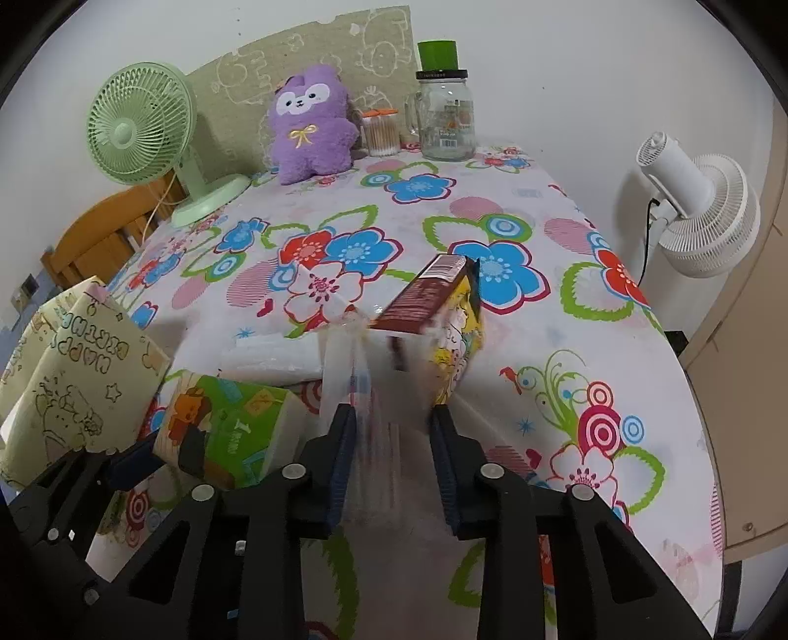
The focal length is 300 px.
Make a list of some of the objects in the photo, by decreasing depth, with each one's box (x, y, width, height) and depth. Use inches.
cotton swab container: [361, 109, 39, 48], 15.2 in
purple plush toy: [269, 64, 90, 121], 14.1 in
glass mason jar: [405, 69, 71, 92], 12.7 in
yellow snack box: [368, 254, 115, 170], 4.0 in

